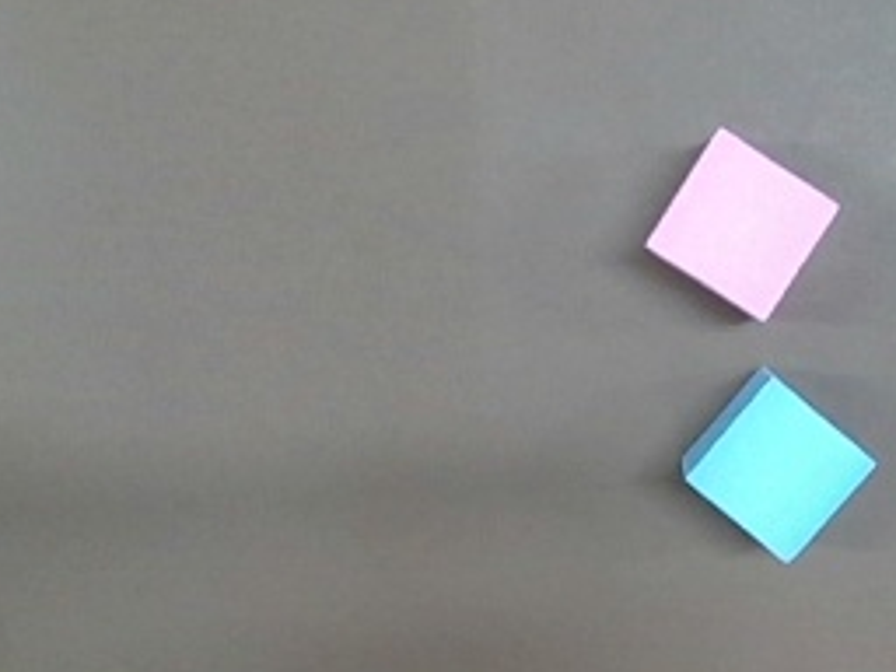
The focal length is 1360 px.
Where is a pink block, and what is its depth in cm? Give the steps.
Location: (743, 222)
Edge pixels: (681, 185), (804, 265)
Apparent size = sqrt((804 - 681)**2 + (265 - 185)**2) = 147 px
True size ~ 6.3 cm
Distance = focal length * true size / apparent size = 1360 * 6.3 / 147 = 58.3 cm
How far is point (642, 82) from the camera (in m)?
0.625
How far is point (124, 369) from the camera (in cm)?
65.4
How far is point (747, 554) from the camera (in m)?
0.657
